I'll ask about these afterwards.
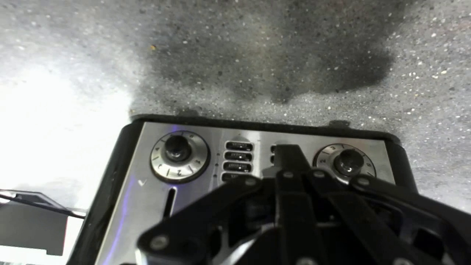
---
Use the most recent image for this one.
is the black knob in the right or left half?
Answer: right
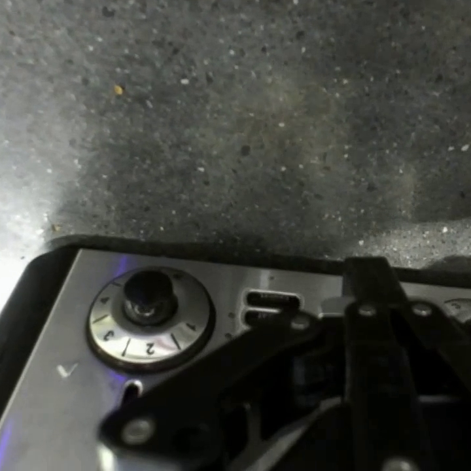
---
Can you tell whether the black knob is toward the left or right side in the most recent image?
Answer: left
